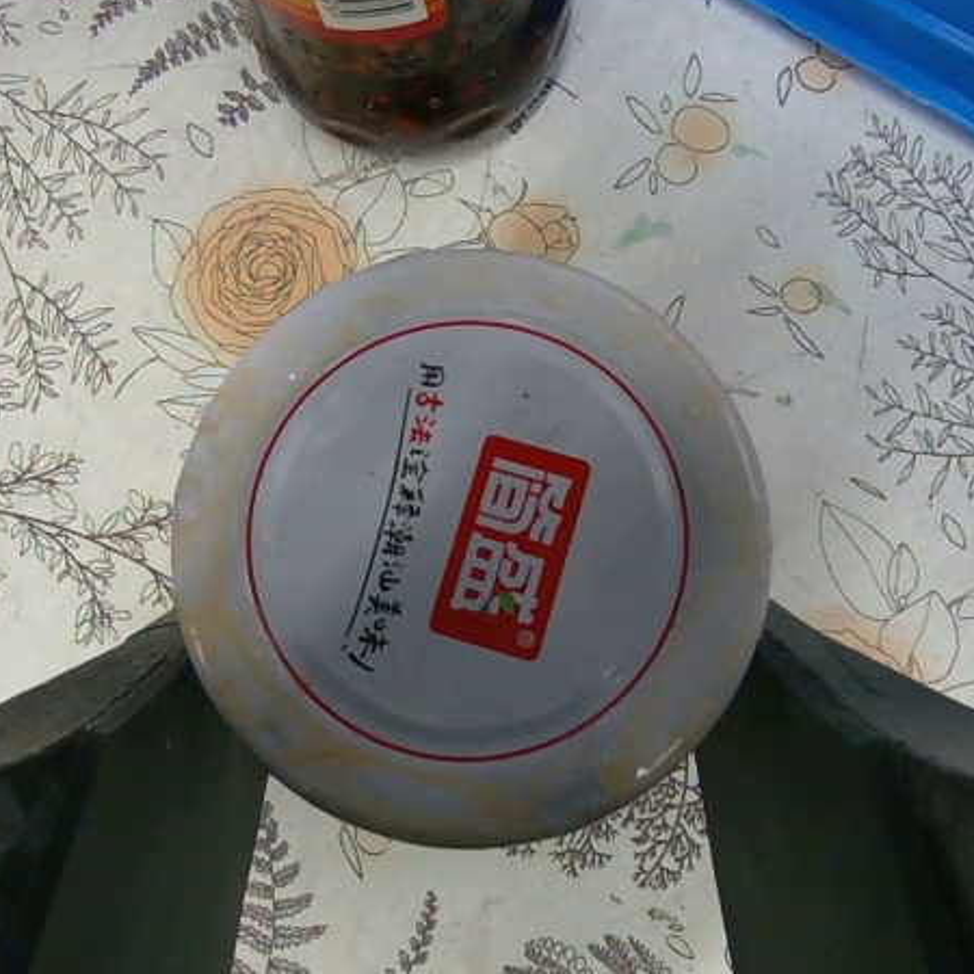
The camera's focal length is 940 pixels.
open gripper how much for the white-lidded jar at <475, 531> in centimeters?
6.0 cm
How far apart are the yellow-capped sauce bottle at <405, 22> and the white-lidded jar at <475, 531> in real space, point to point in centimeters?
11.0 cm
